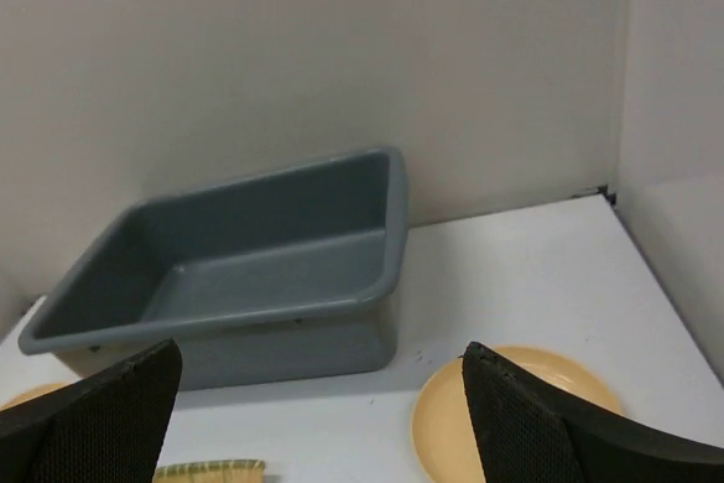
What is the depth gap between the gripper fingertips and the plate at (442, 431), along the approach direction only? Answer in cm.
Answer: 13.4 cm
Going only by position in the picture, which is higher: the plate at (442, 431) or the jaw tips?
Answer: the jaw tips
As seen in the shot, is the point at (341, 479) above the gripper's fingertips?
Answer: no
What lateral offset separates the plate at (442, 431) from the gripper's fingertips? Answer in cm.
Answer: right by 11.3 cm
